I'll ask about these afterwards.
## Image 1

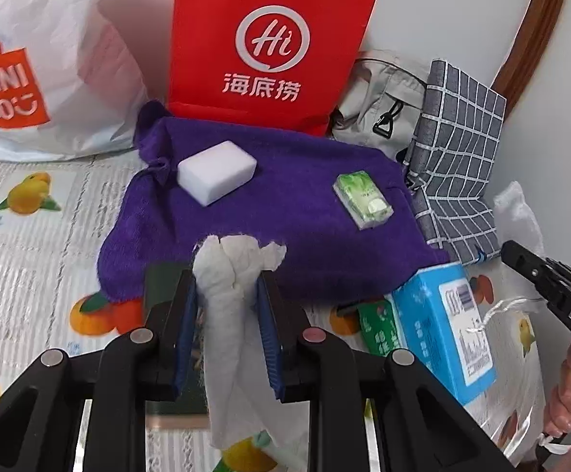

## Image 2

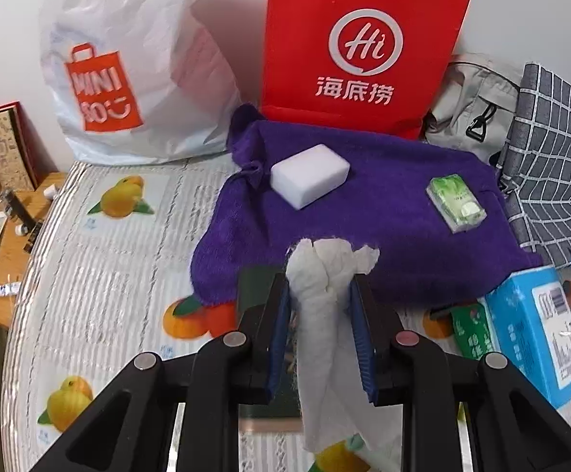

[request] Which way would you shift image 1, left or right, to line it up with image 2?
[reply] Right
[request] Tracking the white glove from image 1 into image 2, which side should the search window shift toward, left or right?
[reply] Right
